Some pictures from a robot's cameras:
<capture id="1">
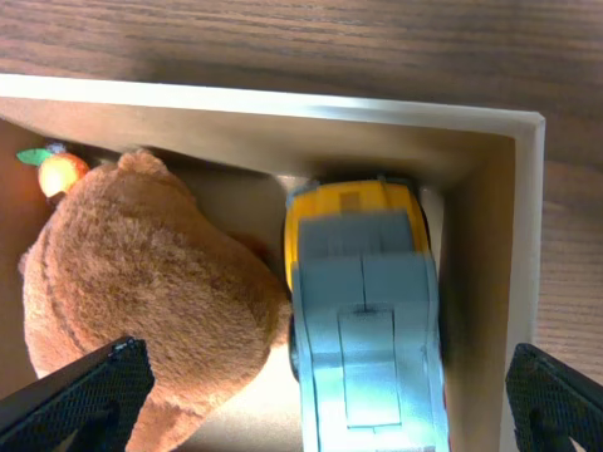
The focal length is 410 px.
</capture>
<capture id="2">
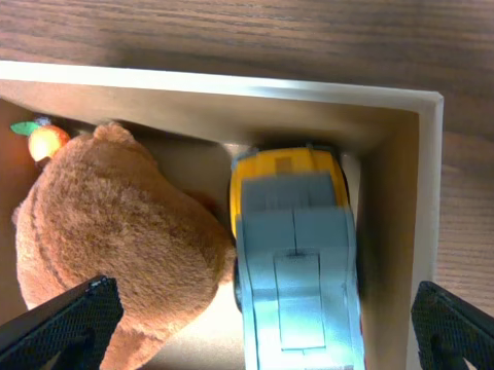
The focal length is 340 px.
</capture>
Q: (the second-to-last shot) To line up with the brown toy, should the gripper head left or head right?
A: Left
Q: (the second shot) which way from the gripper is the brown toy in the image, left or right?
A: Left
